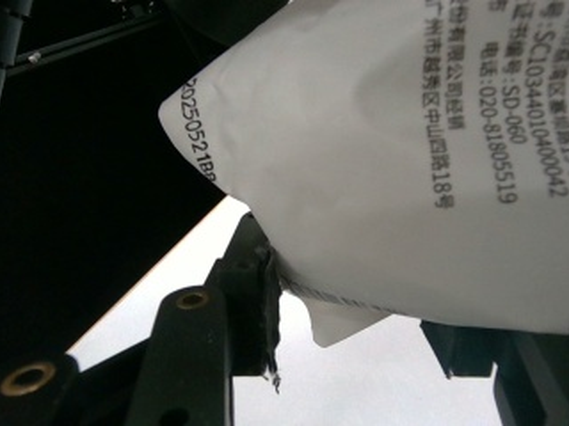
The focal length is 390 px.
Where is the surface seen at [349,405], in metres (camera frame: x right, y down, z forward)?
(0.036, 0.105, 0.206)

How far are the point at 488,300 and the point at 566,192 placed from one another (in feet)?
0.07

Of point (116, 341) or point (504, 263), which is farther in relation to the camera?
point (116, 341)

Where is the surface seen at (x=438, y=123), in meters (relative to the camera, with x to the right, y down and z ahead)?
(0.025, -0.015, 0.061)

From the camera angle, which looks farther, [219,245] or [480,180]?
[219,245]

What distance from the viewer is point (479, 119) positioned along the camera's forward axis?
5.9 centimetres

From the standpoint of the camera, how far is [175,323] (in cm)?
7.0

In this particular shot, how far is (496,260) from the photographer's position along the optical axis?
2.33 inches

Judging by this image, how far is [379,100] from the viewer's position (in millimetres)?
64

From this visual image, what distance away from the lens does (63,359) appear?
0.06 meters

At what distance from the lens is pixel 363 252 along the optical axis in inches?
2.73

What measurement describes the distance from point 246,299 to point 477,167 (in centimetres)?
5.0

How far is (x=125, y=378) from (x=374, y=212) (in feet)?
0.17

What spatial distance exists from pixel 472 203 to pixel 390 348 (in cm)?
18.8

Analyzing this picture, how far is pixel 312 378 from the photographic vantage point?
0.23 m

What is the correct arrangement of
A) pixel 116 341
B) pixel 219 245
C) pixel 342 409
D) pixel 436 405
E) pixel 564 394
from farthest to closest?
pixel 219 245 > pixel 116 341 > pixel 342 409 > pixel 436 405 > pixel 564 394

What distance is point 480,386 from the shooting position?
7.17 inches

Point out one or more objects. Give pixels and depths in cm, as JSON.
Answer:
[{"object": "pouch", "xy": [432, 160], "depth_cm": 6.1}]
